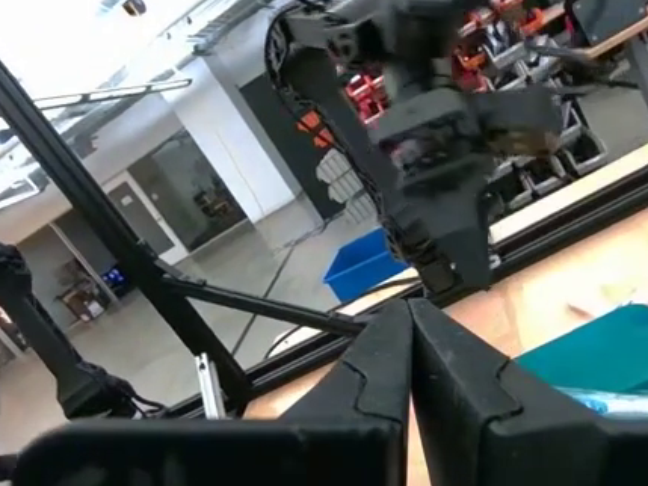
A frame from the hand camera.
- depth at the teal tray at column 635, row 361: 34.2 cm
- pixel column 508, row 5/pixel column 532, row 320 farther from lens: pixel column 508, row 5
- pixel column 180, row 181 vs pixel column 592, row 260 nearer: pixel column 592, row 260
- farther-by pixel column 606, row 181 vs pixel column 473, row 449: 63.3 cm
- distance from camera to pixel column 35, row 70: 427.4 cm
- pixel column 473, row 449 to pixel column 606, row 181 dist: 75.7 cm
